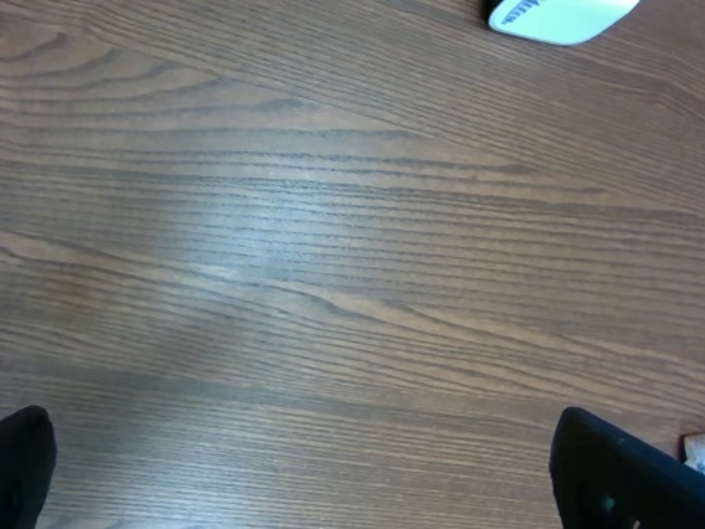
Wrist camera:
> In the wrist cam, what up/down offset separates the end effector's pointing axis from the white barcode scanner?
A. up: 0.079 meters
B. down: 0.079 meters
A
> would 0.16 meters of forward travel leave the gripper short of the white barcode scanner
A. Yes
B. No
A
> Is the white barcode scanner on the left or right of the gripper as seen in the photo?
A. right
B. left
A
